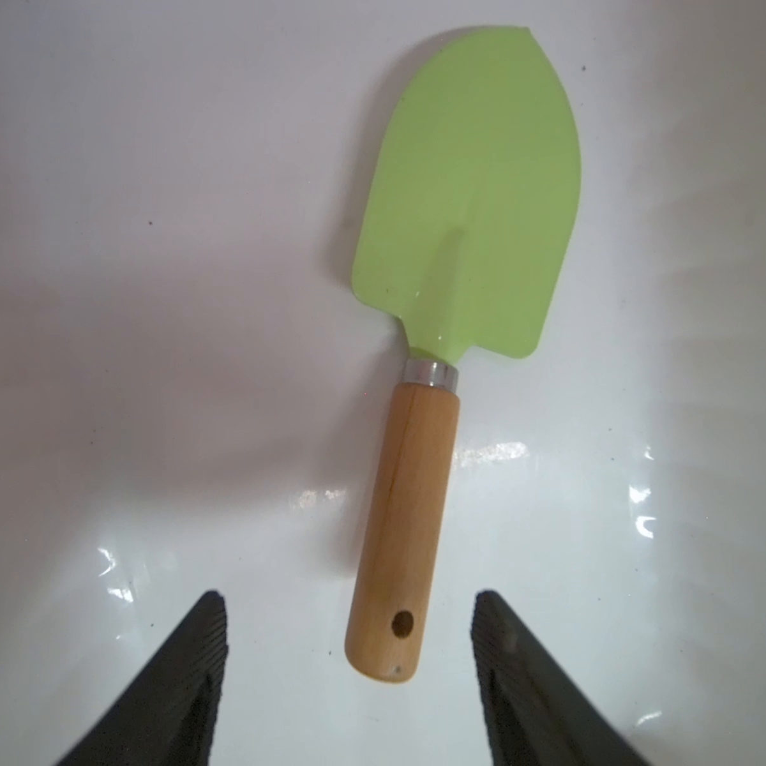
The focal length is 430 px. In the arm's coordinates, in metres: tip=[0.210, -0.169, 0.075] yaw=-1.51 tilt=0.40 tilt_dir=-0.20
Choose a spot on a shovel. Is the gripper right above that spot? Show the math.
Shovel: pixel (475, 184)
Where the gripper would land: (330, 514)
Error right in the image ~ 0.045 m
Error up in the image ~ 0.102 m
Image right, in the arm's axes = (cos(yaw), sin(yaw)) = (cos(-1.51), sin(-1.51)) = (0.061, -0.998)
Image up, in the arm's axes = (-sin(yaw), cos(yaw)) = (0.998, 0.061)
Move = error right * image right + error up * image up = 0.045 * (0.061, -0.998) + 0.102 * (0.998, 0.061) = (0.105, -0.039) m
New position = tip + move = (0.210, -0.169) + (0.105, -0.039) = (0.315, -0.208) m
Length of the move = sqrt(0.105**2 + (-0.039)**2) = 0.112 m
Lined up (within 0.02 m)? 0.112 >= 0.02, so no
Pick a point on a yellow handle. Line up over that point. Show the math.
Yellow handle: pixel (386, 623)
Where the gripper would land: (330, 514)
Error right in the image ~ 0.015 m
Error up in the image ~ -0.020 m
Image right, in the arm's axes = (cos(yaw), sin(yaw)) = (cos(-1.51), sin(-1.51)) = (0.061, -0.998)
Image up, in the arm's axes = (-sin(yaw), cos(yaw)) = (0.998, 0.061)
Move = error right * image right + error up * image up = 0.015 * (0.061, -0.998) + (-0.020) * (0.998, 0.061) = (-0.019, -0.016) m
New position = tip + move = (0.210, -0.169) + (-0.019, -0.016) = (0.191, -0.185) m
Length of the move = sqrt((-0.019)**2 + (-0.016)**2) = 0.025 m
Lined up before moving (within 0.02 m)? 0.025 >= 0.02, so no
